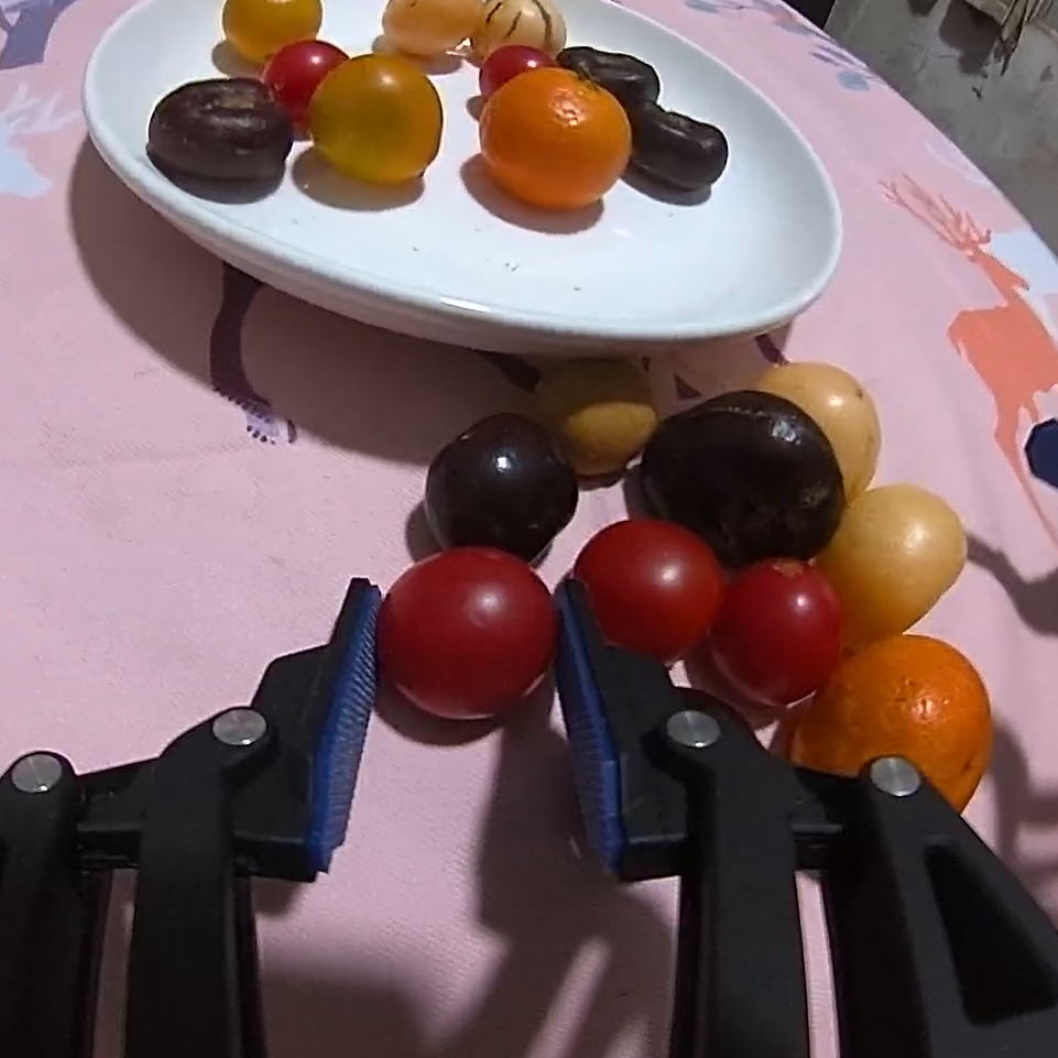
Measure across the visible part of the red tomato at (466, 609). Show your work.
Real size: about 3.0 cm
Opposite edges: (466, 547), (466, 719)
Apparent size = 719 - 547 = 172 px
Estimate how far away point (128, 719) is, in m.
0.104
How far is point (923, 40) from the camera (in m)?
1.155
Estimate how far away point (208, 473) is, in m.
0.137
